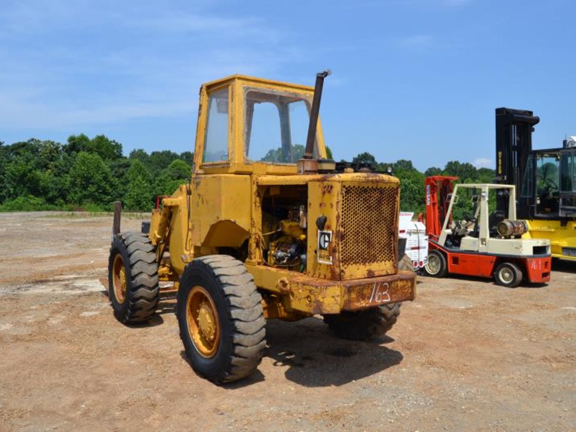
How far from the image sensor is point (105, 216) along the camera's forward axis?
114 ft

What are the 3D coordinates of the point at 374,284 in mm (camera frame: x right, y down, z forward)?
(760, 602, 4836)

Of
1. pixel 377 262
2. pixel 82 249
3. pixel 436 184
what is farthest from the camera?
pixel 82 249

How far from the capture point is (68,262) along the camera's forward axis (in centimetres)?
1387

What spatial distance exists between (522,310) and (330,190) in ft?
18.1

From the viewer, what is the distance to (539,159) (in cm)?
1305

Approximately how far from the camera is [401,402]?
483cm

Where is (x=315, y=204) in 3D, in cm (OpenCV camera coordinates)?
(25, -10, 492)

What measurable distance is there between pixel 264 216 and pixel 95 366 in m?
2.38

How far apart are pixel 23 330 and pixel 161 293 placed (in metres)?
2.54

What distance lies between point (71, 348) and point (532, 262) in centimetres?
860

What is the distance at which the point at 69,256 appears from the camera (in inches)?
593

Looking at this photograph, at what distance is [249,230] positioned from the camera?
18.4 feet

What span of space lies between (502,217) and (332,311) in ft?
33.2

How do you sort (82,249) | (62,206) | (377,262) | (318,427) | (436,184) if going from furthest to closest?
(62,206), (82,249), (436,184), (377,262), (318,427)

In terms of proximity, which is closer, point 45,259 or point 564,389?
point 564,389

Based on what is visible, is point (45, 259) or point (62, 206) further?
point (62, 206)

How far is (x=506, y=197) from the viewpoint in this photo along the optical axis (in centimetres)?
1343

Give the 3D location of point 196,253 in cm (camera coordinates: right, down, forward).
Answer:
(-107, 44, 637)

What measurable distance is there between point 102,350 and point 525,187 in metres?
10.8

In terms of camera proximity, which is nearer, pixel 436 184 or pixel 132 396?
pixel 132 396

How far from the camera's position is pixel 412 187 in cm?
3129

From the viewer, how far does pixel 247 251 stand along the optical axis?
6.05 metres
